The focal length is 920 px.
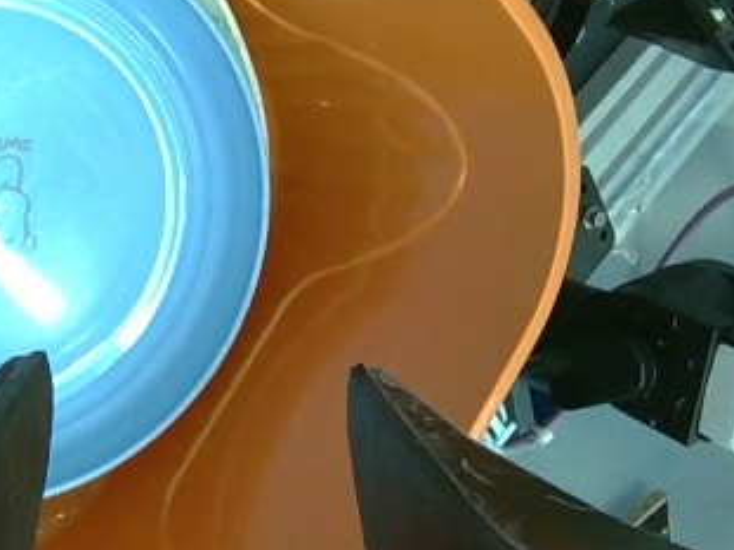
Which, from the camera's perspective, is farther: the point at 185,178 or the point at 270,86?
the point at 270,86

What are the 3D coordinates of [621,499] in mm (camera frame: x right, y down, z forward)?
(180, 161, 700)

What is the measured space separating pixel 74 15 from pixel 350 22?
0.094 meters

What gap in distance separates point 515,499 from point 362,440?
4.8 centimetres

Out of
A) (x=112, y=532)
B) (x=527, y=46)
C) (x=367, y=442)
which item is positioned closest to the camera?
(x=367, y=442)

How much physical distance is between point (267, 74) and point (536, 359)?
0.224 metres

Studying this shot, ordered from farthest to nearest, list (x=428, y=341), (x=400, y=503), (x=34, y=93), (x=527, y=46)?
1. (x=428, y=341)
2. (x=34, y=93)
3. (x=527, y=46)
4. (x=400, y=503)

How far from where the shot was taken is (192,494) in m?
0.353

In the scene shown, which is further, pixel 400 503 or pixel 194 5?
pixel 194 5

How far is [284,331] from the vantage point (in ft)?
1.215

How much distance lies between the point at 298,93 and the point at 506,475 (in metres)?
0.280

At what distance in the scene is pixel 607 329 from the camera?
46.0 cm

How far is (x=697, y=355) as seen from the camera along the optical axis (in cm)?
43.1

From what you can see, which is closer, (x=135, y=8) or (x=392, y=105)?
(x=135, y=8)

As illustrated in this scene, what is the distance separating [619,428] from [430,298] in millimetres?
386

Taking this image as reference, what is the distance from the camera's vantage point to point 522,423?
59.8 centimetres

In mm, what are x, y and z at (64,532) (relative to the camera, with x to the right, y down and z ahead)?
(-123, 106, 363)

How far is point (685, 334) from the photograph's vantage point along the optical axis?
0.436 meters

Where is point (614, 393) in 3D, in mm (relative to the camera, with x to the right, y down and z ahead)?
(114, 55, 457)

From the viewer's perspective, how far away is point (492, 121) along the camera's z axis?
0.310 meters

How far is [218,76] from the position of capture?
328 millimetres

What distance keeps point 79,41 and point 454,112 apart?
0.429 ft

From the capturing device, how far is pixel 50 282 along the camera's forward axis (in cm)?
32.1
